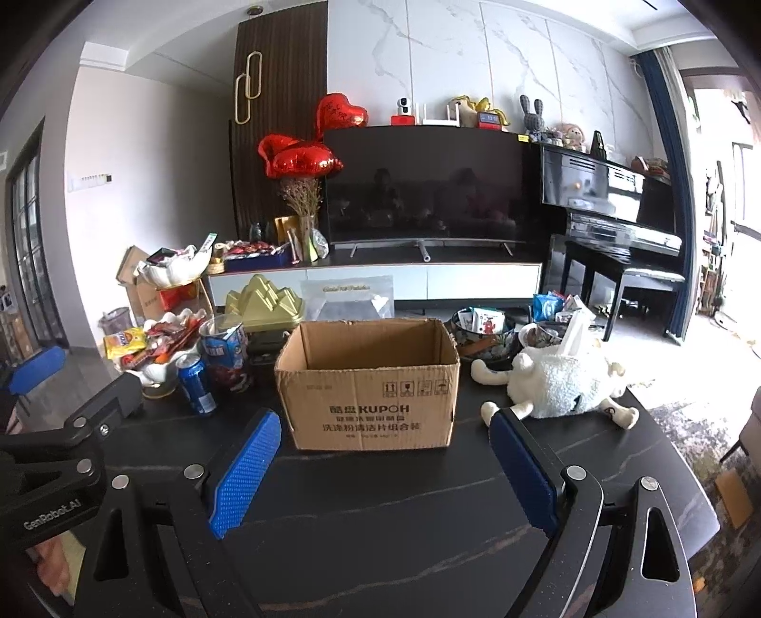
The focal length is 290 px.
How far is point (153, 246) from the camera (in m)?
1.982
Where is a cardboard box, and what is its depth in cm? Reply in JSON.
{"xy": [369, 388], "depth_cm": 35.3}
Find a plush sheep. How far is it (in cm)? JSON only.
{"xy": [559, 381], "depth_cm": 41.1}
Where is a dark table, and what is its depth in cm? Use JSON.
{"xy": [381, 547], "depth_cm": 27.5}
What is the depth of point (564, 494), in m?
0.064
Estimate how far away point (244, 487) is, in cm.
8.1
